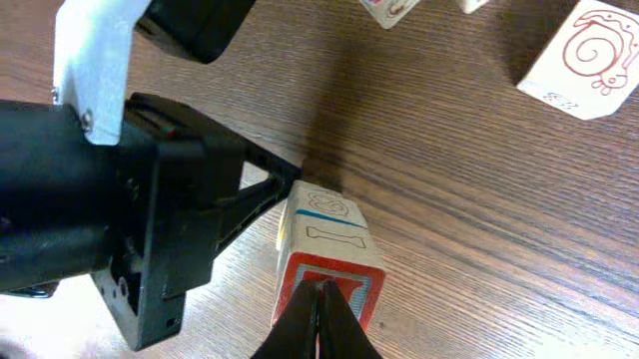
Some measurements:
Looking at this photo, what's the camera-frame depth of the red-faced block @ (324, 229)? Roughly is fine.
Roughly 5 inches.
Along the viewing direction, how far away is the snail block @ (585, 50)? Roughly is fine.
Roughly 4 inches.
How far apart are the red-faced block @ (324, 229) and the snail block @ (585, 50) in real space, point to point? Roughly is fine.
Roughly 4 inches.
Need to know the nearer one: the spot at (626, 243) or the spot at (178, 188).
The spot at (178, 188).
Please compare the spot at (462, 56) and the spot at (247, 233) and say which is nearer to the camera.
The spot at (462, 56).
